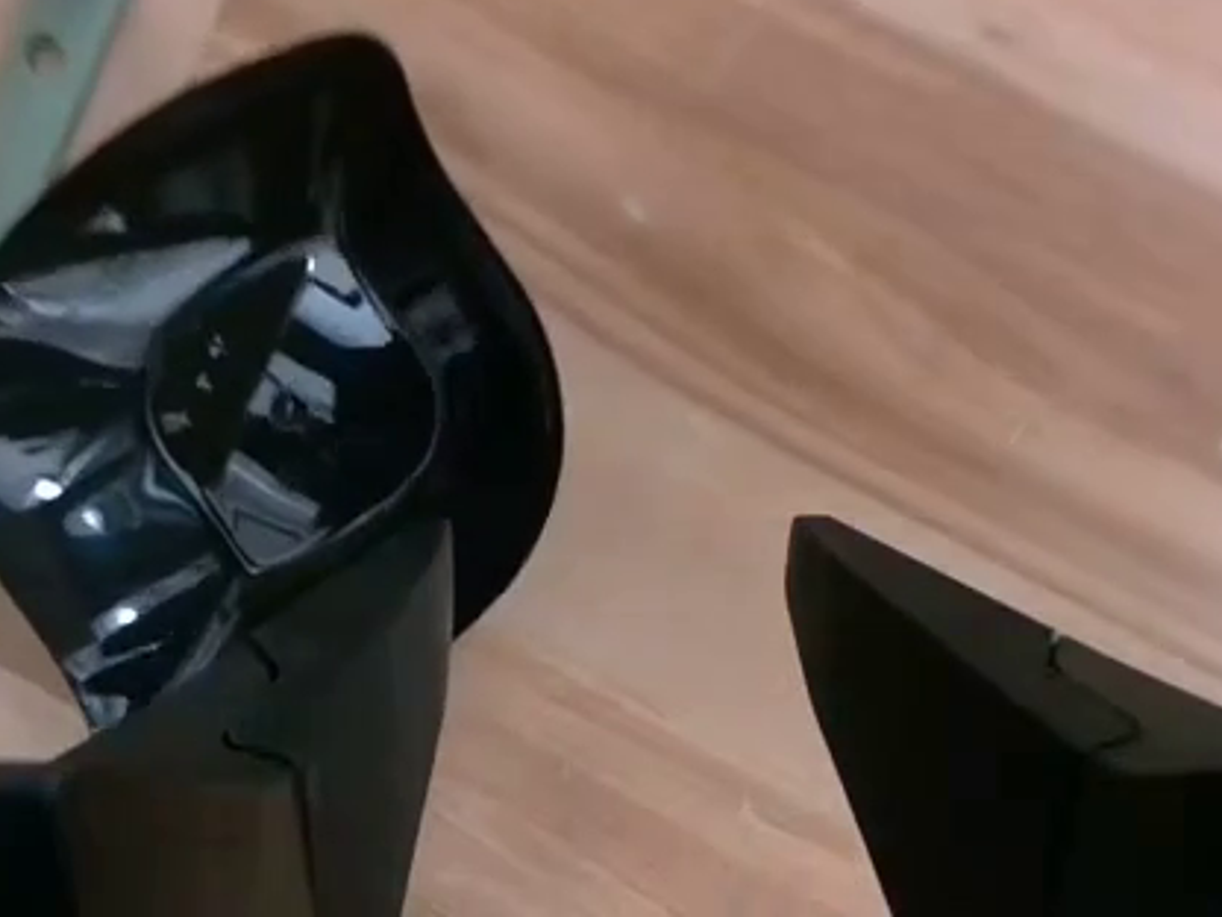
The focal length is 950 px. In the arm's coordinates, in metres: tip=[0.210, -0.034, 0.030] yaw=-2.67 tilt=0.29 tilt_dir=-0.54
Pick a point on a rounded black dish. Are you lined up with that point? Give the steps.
Rounded black dish: pixel (248, 433)
Where the gripper would land: (654, 472)
Offset right in the image ≈ -0.063 m
Offset up in the image ≈ 0.006 m
Image right, in the arm's axes = (cos(yaw), sin(yaw)) = (cos(-2.67), sin(-2.67)) = (-0.891, -0.454)
Image up, in the arm's axes = (-sin(yaw), cos(yaw)) = (0.454, -0.891)
Move = offset right × image right + offset up × image up = -0.063 × (-0.891, -0.454) + 0.006 × (0.454, -0.891) = (0.059, 0.023) m
Target = tip + move = (0.210, -0.034) + (0.059, 0.023) = (0.269, -0.011) m
Distance to move = √(0.059² + 0.023²) = 0.063 m
Lined up (within 0.02 m)? 0.063 ≥ 0.02, so no
